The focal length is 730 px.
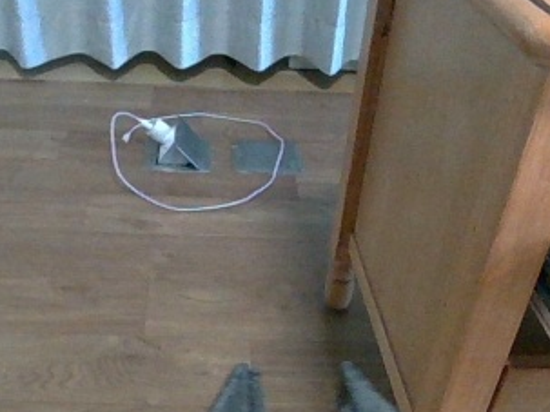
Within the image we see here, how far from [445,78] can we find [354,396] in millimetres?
481

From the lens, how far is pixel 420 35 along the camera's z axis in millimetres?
613

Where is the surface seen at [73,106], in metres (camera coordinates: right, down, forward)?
(-0.403, -0.199, 1.433)

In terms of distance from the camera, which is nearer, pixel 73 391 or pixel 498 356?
pixel 498 356

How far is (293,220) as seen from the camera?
44.99 inches

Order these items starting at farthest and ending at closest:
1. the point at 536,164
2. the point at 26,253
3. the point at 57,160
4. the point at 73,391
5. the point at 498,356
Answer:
the point at 57,160, the point at 26,253, the point at 73,391, the point at 498,356, the point at 536,164

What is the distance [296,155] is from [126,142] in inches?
12.32

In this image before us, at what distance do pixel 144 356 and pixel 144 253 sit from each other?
0.698 ft

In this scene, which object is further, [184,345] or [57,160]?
[57,160]

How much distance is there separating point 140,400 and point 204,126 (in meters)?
0.709

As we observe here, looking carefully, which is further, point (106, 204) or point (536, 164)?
point (106, 204)

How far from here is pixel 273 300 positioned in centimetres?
96.9

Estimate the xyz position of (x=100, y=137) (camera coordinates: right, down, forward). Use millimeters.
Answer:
(-323, -127, 1329)

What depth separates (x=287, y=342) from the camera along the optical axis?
904 mm

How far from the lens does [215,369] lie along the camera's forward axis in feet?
2.793

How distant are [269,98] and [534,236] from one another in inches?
44.69

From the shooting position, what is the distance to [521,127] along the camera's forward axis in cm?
41.0

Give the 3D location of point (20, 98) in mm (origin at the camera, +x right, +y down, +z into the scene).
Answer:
(-515, -217, 1445)

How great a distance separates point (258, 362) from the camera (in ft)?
2.845

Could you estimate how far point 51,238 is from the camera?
1.044 meters

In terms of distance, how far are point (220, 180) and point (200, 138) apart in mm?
147

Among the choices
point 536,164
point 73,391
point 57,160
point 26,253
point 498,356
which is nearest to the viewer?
point 536,164

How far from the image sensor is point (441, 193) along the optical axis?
1.787 feet
